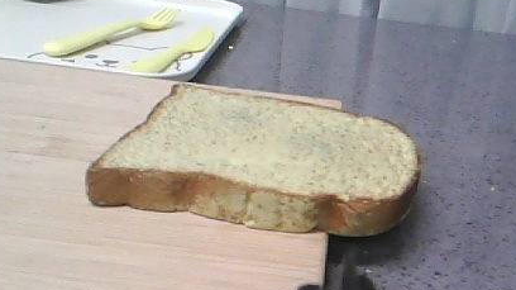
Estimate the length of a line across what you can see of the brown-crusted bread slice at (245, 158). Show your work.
Real size ≈ 14.0 cm
Edges: (118, 140), (417, 184)
Apparent size = √((417 - 118)² + (184 - 140)²) = 302 px
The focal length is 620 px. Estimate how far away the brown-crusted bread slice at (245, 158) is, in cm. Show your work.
Distance = focal length × real size / apparent size = 620 × 14.0 / 302 = 28.7 cm
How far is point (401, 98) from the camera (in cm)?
49.7
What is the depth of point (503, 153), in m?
0.414
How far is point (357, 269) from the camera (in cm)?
27.7
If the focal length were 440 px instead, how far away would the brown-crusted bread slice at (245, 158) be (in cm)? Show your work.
Distance = focal length × real size / apparent size = 440 × 14.0 / 302 = 20.4 cm
